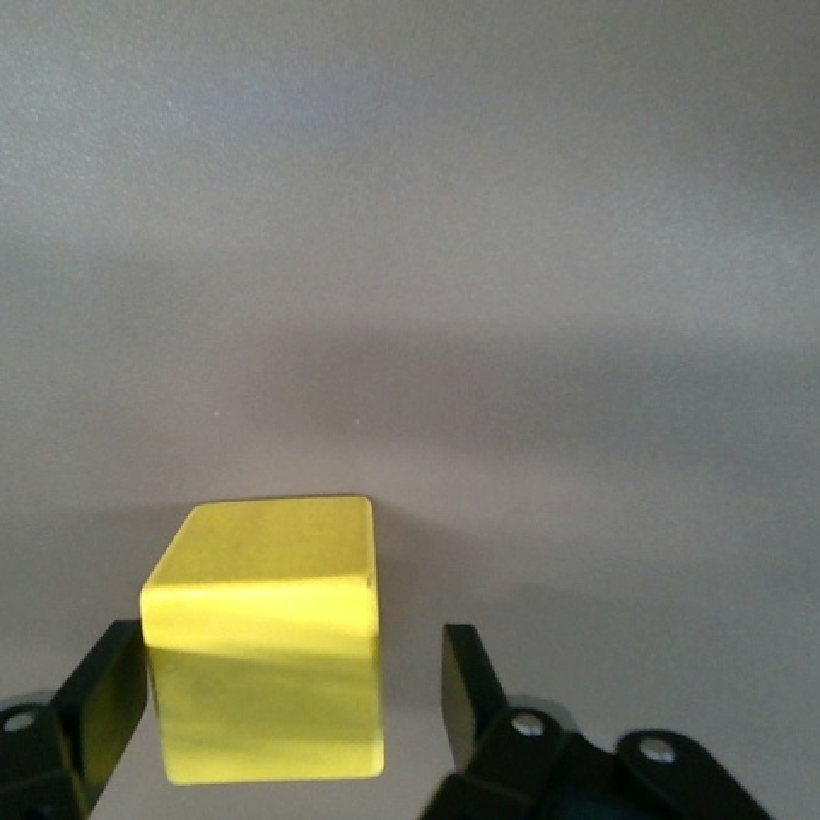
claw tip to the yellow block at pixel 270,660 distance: 28 mm
